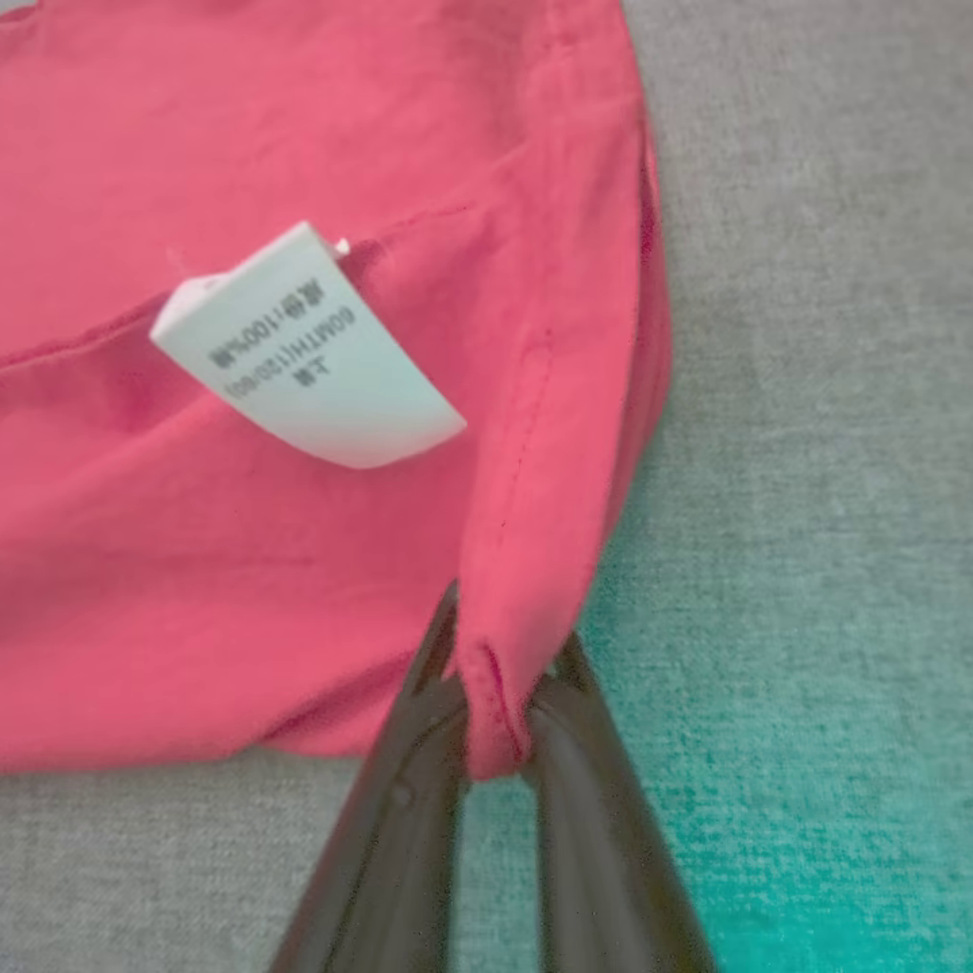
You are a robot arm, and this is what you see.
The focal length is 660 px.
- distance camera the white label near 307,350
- Depth: 0.089 m.
